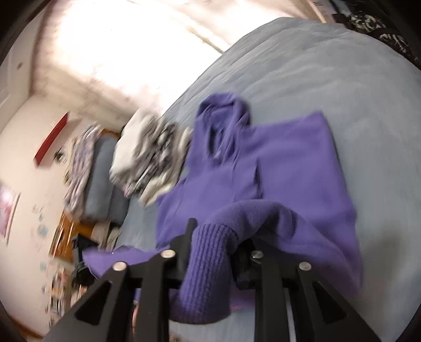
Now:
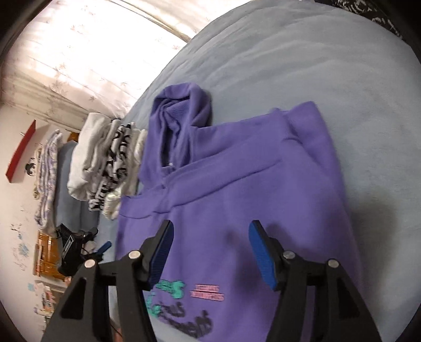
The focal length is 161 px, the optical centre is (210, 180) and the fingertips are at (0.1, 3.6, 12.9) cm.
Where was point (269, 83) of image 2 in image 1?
[292, 97]
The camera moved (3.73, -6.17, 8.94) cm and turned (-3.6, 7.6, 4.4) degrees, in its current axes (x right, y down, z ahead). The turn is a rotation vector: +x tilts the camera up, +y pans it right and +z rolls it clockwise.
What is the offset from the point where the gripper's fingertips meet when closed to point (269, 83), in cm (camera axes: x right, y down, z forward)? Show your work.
Same point in image 1: (292, 97)
Lens distortion: too large to triangulate
Estimated depth ≈ 22.7 cm
Right of the camera ≈ 10.1 cm
Down from the camera ≈ -16.9 cm
Offset = (right, down, depth) - fingertips = (10.1, -16.9, 22.7) - (0.1, 3.6, 12.9) = (10.0, -20.5, 9.8) cm
Between the fingers? no
